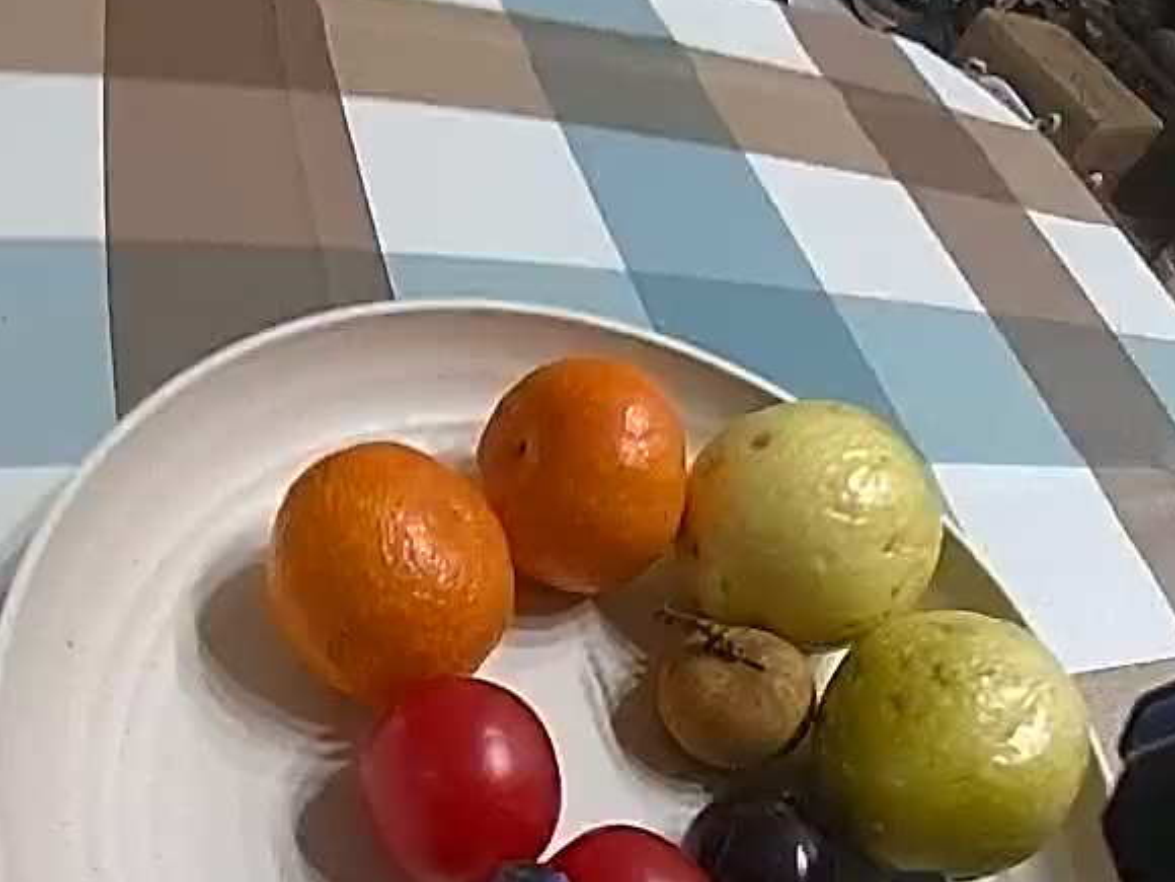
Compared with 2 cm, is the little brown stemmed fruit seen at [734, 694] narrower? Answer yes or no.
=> no
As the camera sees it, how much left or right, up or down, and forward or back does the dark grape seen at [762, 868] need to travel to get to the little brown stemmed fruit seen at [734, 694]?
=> 0.6 cm left, 3.3 cm up and 2.1 cm forward
